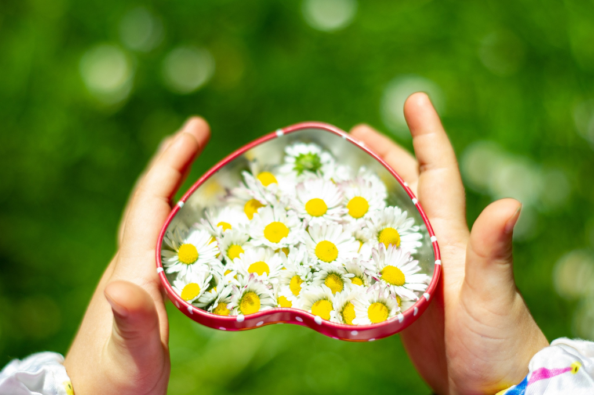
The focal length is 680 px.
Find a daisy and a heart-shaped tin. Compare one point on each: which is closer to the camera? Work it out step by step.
Daisy: pixel (397, 272), depth ≈ 25.2 cm
Heart-shaped tin: pixel (275, 155), depth ≈ 29.3 cm
Compare the depths: 25.2 < 29.3
Closer to the camera: daisy
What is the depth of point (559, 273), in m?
0.361
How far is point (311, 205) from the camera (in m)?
0.272
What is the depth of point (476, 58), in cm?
40.5
